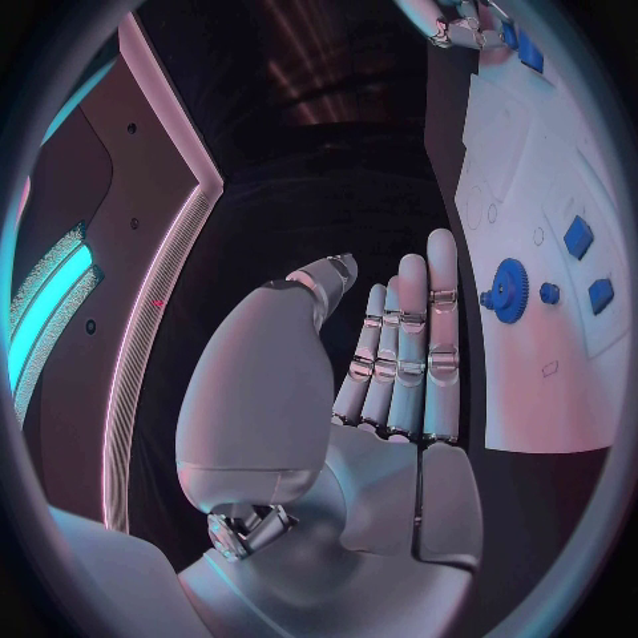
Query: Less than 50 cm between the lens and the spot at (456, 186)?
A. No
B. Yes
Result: B. Yes
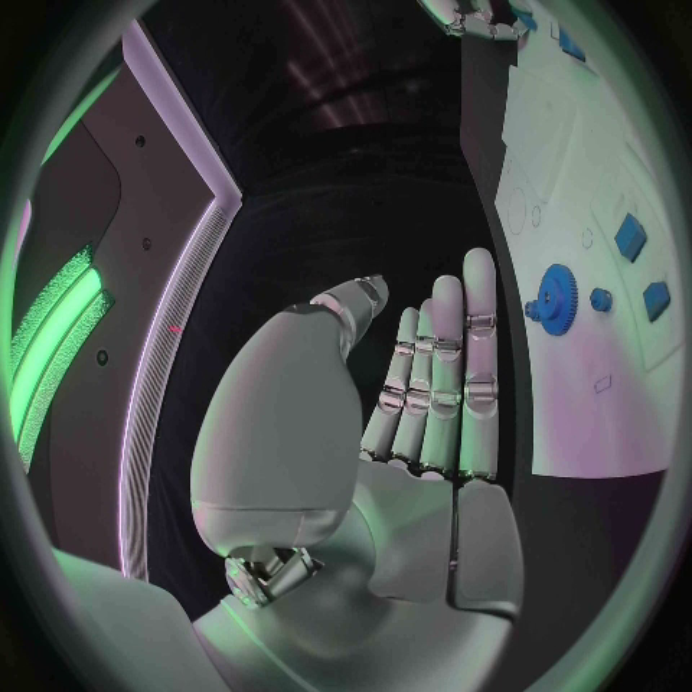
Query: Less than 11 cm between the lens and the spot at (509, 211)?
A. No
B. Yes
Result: A. No
